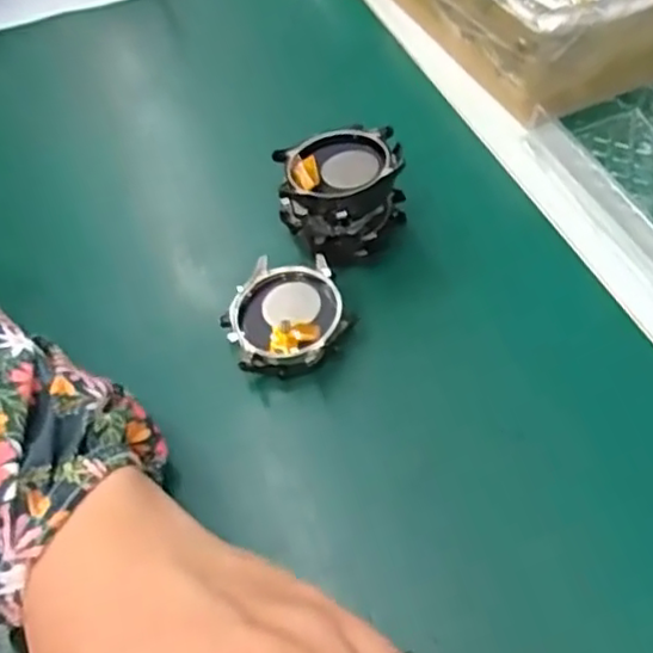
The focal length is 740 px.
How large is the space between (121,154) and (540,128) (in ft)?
1.086

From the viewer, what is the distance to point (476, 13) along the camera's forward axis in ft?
1.224

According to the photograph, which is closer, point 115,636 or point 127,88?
point 115,636

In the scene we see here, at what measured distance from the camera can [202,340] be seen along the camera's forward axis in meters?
0.622

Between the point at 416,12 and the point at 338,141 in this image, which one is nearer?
the point at 338,141

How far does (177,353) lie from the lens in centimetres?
62.0

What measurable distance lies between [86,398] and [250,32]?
35.7 centimetres

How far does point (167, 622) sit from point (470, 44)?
0.321m

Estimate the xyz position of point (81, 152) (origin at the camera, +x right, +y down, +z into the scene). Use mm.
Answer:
(-183, -132, 556)

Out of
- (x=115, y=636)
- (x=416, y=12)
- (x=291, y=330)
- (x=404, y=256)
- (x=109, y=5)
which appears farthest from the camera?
(x=109, y=5)

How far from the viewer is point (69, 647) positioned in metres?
0.213

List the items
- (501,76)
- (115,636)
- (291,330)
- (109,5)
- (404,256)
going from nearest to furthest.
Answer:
(115,636), (291,330), (404,256), (501,76), (109,5)

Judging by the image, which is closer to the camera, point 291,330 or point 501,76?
point 291,330

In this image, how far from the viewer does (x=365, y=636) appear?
22.4 cm

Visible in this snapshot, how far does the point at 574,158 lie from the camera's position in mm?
355

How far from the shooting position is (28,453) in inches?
9.46

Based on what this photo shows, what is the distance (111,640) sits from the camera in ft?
0.691

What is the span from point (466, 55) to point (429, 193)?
0.281 feet

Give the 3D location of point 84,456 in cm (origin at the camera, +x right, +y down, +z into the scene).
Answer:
(-7.7, 4.1, 24.7)

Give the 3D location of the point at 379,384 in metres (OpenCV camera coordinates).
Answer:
(0.025, 0.027, 0.350)

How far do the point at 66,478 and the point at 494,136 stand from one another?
26.0 cm

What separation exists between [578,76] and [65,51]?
1.185ft

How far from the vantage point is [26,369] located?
264 millimetres
